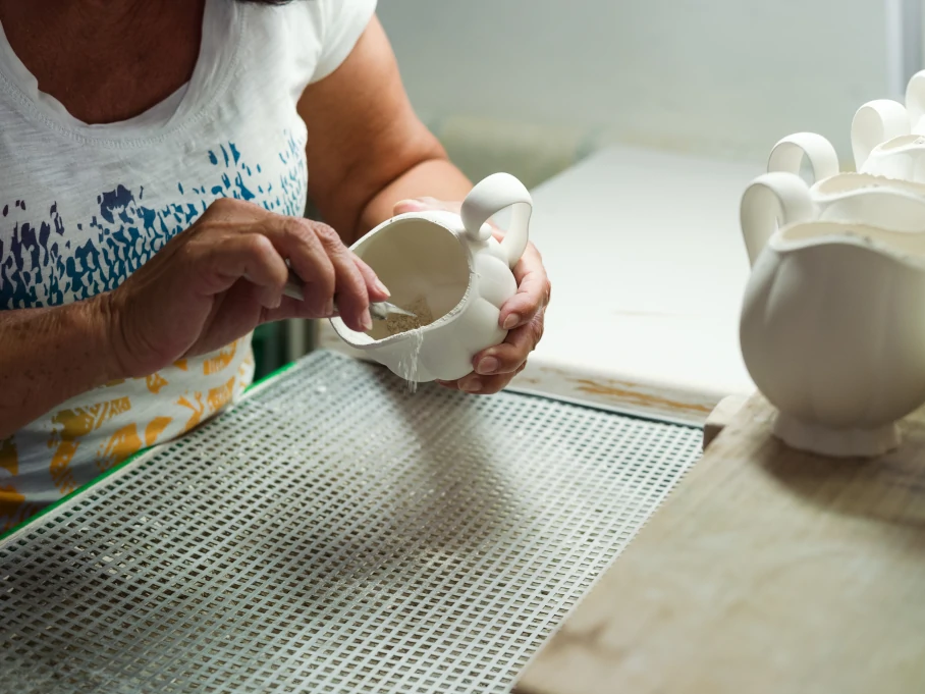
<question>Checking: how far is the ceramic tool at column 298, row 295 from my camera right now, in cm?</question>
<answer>114.4</answer>
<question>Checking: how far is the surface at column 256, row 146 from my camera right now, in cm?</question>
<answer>147.2</answer>
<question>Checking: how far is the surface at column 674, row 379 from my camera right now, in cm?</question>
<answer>151.3</answer>
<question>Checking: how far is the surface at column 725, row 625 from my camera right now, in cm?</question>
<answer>87.5</answer>
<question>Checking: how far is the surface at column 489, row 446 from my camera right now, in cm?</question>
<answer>141.2</answer>
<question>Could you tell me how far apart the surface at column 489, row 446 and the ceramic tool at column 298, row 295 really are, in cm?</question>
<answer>30.1</answer>
